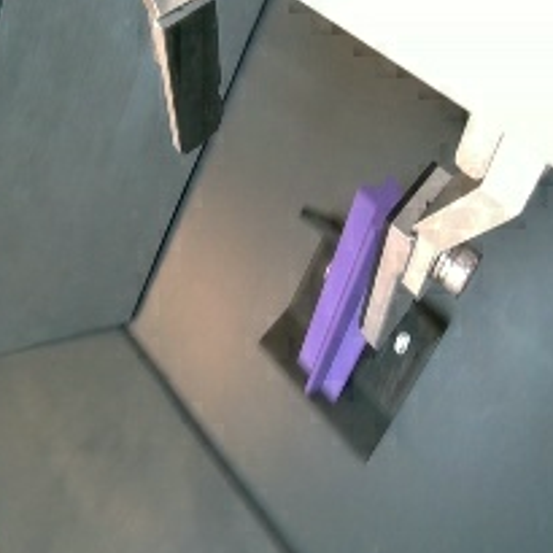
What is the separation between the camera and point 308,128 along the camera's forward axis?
15.62 inches

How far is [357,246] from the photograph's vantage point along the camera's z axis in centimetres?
27.4

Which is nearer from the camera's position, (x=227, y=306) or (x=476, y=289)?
(x=476, y=289)

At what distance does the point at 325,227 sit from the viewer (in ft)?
1.067

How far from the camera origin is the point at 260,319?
0.422 meters

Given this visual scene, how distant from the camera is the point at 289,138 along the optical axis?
1.329ft

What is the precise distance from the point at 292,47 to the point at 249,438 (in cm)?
29.2

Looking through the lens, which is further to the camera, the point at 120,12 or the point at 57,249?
the point at 57,249

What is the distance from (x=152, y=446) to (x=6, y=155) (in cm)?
26.7

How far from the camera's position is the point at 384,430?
35.4cm

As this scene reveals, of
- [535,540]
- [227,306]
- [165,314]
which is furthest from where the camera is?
[165,314]

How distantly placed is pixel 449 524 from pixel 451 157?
22.6cm

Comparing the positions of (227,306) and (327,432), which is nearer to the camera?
(327,432)

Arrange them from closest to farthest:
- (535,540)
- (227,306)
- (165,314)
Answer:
(535,540) → (227,306) → (165,314)

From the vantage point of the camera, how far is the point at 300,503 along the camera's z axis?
0.405 metres

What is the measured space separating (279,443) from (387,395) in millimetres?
116

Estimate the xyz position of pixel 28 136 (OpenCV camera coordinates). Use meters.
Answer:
(-0.246, -0.104, 0.408)

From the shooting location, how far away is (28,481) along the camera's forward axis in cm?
41.6

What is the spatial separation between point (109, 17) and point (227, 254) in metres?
0.200

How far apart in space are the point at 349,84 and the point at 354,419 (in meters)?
0.220

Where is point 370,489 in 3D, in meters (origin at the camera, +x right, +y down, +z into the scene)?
(0.084, 0.143, 0.375)

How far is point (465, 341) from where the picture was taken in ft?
1.120

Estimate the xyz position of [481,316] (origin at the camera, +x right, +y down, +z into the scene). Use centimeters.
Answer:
(16.1, 2.4, 33.6)
